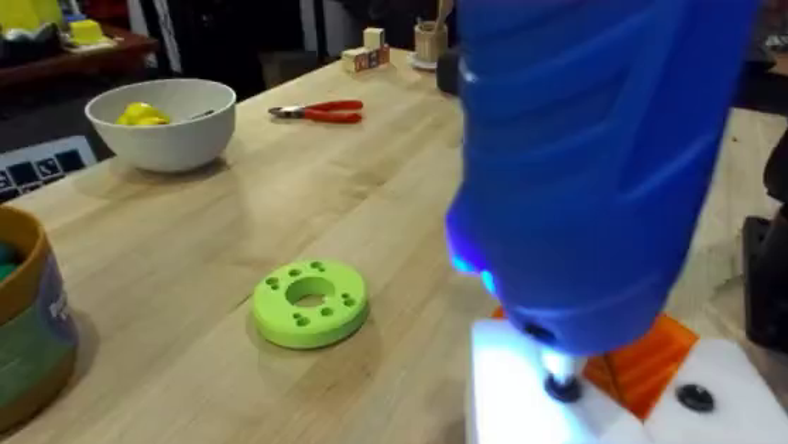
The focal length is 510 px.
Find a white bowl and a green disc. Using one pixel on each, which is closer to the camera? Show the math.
White bowl: pixel (180, 146), depth: about 54.7 cm
Green disc: pixel (308, 299), depth: about 42.1 cm
Depths: 42.1 < 54.7
Answer: green disc
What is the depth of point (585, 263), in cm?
11.2
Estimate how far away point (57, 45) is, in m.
1.271
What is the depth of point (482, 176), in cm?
11.3
